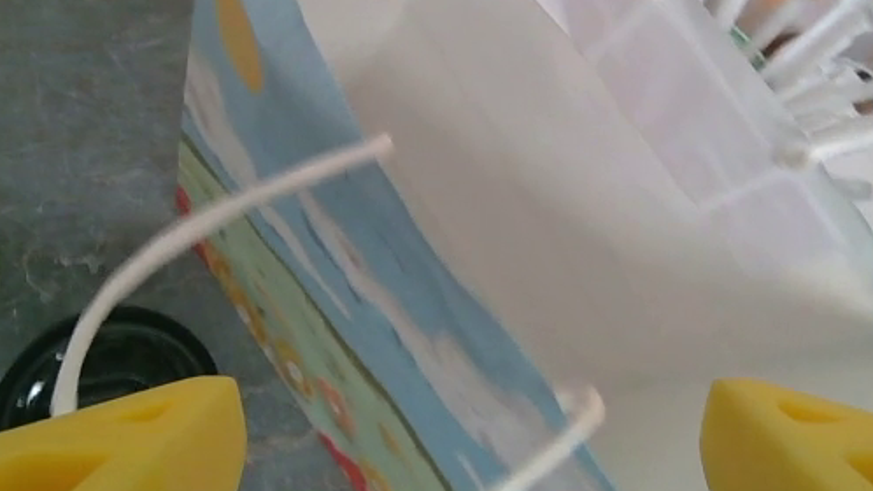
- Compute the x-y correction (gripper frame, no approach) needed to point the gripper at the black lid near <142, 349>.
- 0.147 m to the left, 0.140 m down
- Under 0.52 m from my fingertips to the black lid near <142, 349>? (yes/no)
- yes
